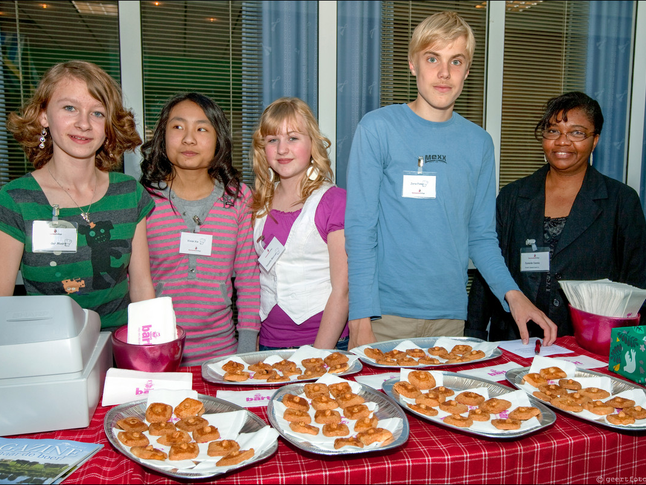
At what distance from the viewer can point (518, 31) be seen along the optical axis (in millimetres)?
3825

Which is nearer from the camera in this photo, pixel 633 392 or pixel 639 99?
pixel 633 392

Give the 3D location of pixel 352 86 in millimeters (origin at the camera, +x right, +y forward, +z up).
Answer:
(205, 3517, 1078)

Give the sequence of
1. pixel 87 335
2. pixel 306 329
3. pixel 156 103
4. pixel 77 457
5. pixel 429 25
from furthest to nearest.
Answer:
pixel 156 103
pixel 306 329
pixel 429 25
pixel 87 335
pixel 77 457

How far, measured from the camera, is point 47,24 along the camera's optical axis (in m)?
3.19

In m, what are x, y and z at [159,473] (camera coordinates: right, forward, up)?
(-0.29, 0.92, -0.41)

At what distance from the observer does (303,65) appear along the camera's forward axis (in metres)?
3.43

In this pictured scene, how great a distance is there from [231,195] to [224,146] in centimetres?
20

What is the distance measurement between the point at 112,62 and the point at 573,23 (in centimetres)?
339

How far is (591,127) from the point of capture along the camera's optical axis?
2162 mm

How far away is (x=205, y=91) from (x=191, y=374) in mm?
2576

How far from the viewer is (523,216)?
2263mm

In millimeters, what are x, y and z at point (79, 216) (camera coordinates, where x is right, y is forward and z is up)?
(-763, 1621, 82)

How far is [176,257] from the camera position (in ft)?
6.26

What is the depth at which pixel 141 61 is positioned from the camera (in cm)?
328

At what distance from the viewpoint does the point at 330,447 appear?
969 mm

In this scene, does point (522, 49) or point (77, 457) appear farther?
point (522, 49)

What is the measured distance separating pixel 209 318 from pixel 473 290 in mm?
1167

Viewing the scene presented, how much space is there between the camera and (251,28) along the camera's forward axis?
340cm

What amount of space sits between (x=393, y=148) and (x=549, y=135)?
881mm

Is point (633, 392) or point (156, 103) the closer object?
point (633, 392)

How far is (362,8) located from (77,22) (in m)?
1.84

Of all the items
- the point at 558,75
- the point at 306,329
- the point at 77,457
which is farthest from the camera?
the point at 558,75
